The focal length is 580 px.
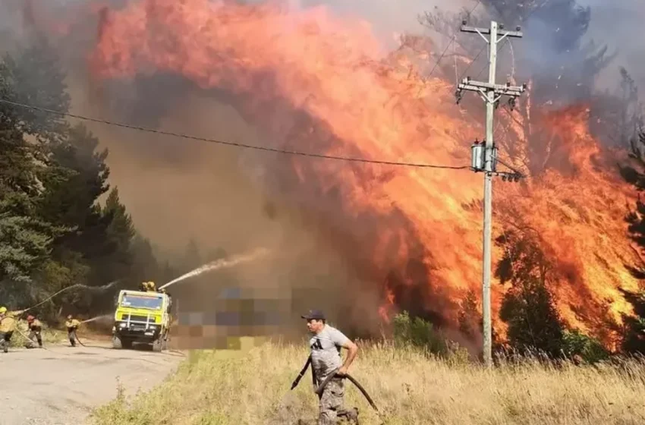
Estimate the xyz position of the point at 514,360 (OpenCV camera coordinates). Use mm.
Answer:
(6008, 4610, 18250)

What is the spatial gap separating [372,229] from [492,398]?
20.0 metres

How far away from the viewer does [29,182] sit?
35.6m

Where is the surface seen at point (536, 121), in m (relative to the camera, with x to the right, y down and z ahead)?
(11.09, -4.75, 30.33)

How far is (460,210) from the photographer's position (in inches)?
1062

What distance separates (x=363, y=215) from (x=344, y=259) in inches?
111

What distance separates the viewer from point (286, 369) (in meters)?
15.9

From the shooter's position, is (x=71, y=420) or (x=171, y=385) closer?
(x=71, y=420)

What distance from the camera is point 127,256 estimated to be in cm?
4578

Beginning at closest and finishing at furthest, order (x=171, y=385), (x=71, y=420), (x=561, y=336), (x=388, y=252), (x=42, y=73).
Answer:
(x=71, y=420) → (x=171, y=385) → (x=561, y=336) → (x=388, y=252) → (x=42, y=73)

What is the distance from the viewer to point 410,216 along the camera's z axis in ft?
93.2

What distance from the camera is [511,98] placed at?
1852 centimetres

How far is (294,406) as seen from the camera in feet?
36.3

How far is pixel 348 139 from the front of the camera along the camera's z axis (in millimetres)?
31219

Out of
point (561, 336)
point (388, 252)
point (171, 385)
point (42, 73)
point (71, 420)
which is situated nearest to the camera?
point (71, 420)

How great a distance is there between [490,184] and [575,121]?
1535 centimetres

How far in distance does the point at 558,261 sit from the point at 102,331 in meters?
29.5

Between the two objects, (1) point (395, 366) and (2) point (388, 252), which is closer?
(1) point (395, 366)

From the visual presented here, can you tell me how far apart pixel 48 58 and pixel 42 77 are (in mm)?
1405

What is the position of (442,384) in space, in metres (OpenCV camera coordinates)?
(2.60, 3.75, 12.73)

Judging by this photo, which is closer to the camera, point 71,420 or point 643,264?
point 71,420

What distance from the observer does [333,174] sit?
31797mm

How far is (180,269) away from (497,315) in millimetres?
25664
